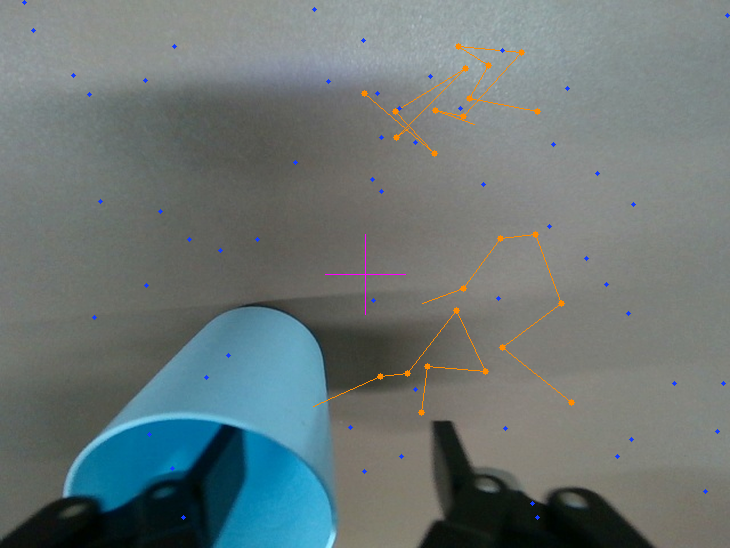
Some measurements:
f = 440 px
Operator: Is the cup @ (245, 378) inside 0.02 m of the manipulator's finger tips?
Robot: No
